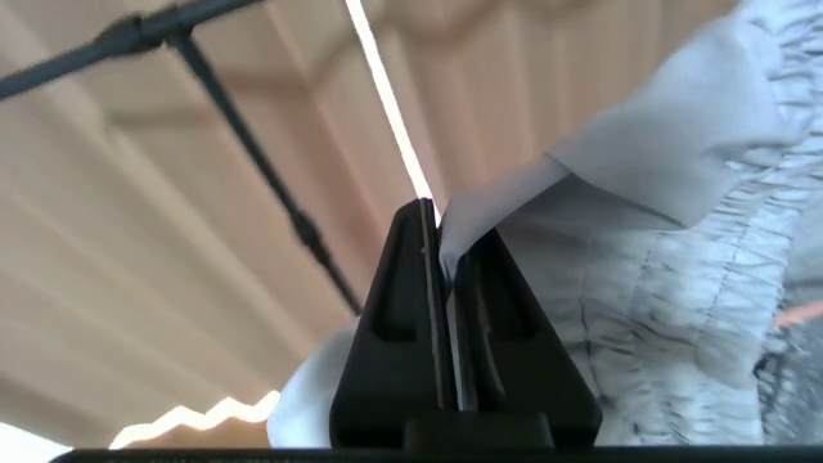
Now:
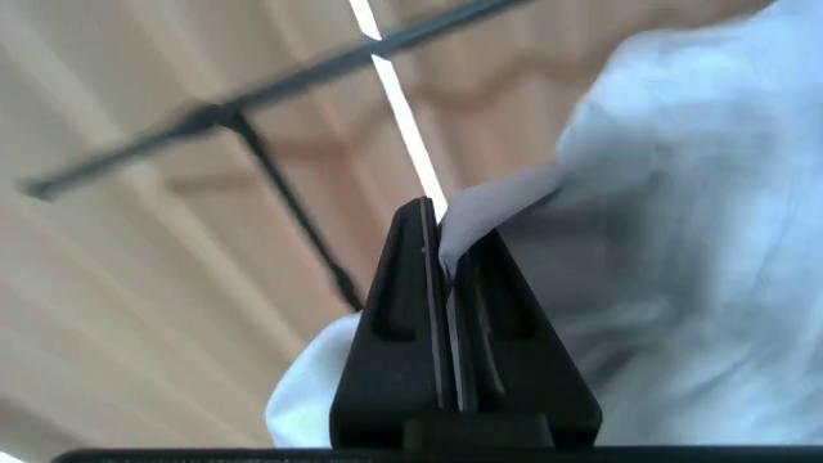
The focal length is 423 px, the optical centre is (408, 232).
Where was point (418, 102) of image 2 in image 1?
[384, 31]
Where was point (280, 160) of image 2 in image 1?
[234, 93]
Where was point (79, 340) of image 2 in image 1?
[23, 288]
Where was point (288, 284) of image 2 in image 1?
[249, 230]
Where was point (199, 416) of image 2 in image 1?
[163, 363]
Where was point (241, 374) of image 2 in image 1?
[203, 322]
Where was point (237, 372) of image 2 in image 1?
[199, 320]
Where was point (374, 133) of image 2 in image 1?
[337, 65]
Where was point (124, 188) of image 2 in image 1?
[61, 121]
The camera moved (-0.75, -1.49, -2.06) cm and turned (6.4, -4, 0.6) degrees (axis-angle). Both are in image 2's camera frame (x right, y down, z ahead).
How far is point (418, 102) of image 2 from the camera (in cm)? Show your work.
In image 1: (384, 31)
Lens distortion: small
Corrected for the turn = (384, 31) rotated by (-6.4, 4, -0.6) degrees = (412, 87)
Parallax in y = 87 − 102 = -15 px
Pixels from centre = 87 − 232 = -145 px
Depth = (focal length × move down − pixels from centre × move ahead) ÷ parallax = (423 × (-1.49) − (-145) × (-2.06)) ÷ (-15) = (-630.27 − 298.7) ÷ (-15) = -928.97 ÷ (-15) = 61.9 cm
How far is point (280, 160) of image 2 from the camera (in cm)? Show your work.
In image 1: (234, 93)
Lens distortion: small
Corrected for the turn = (234, 93) rotated by (-6.4, 4, -0.6) degrees = (271, 148)
Parallax in y = 148 − 160 = -12 px
Pixels from centre = 148 − 232 = -84 px
Depth = (focal length × move down − pixels from centre × move ahead) ÷ parallax = (423 × (-1.49) − (-84) × (-2.06)) ÷ (-12) = (-630.27 − 173.04) ÷ (-12) = -803.31 ÷ (-12) = 66.9 cm
